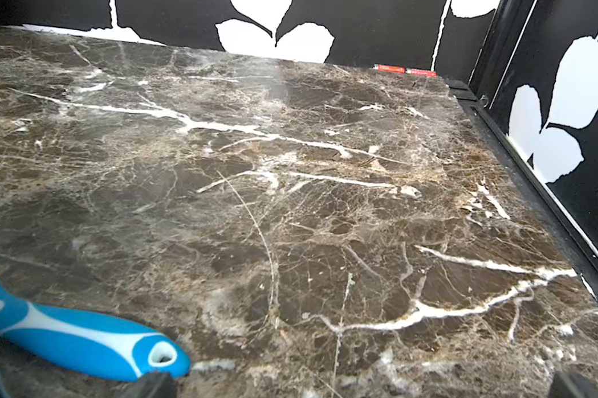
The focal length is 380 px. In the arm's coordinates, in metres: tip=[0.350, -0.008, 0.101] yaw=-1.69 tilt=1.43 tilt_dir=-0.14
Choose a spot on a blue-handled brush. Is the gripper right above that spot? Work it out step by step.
Blue-handled brush: at (68, 335)
Where the gripper would land: below the image
Error right in the image ~ -0.117 m
Error up in the image ~ 0.047 m
Image right, in the arm's axes = (cos(yaw), sin(yaw)) = (cos(-1.69), sin(-1.69)) = (-0.119, -0.993)
Image up, in the arm's axes = (-sin(yaw), cos(yaw)) = (0.993, -0.119)
Move = error right * image right + error up * image up = -0.117 * (-0.119, -0.993) + 0.047 * (0.993, -0.119) = (0.061, 0.111) m
New position = tip + move = (0.350, -0.008) + (0.061, 0.111) = (0.411, 0.103) m
Distance to move = sqrt(0.061**2 + 0.111**2) = 0.127 m
Lined up (within 0.02 m)? 0.127 >= 0.02, so no
